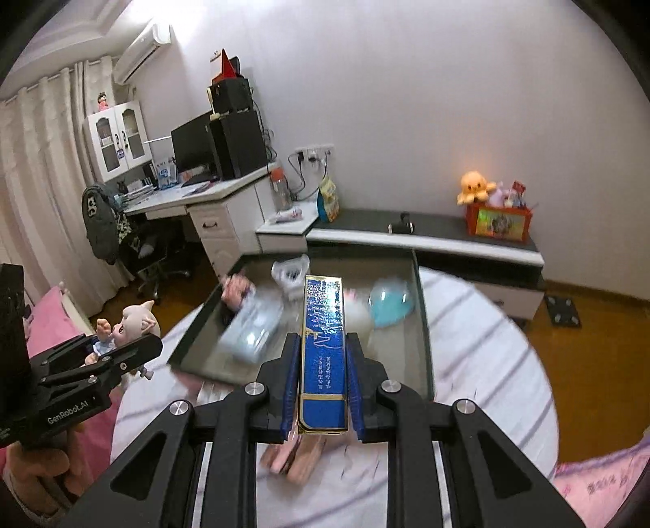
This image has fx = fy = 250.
Query: Between the long blue box @ (323, 405) and the drawer @ (211, 219), which is tinier in actual size?
[A] the long blue box
[B] the drawer
Result: [A] the long blue box
Query: Given that the long blue box @ (323, 405) won't move, must the drawer @ (211, 219) go left or right to reach it?
[A] left
[B] right
Result: [B] right
Query: Which direction on screen, down or up, brings the long blue box @ (323, 405) to the drawer @ (211, 219)?
[A] up
[B] down
Result: [A] up
Query: Against the long blue box @ (323, 405), is the drawer @ (211, 219) nearer to or farther from the camera? Choose closer or farther.
[A] farther
[B] closer
Result: [A] farther
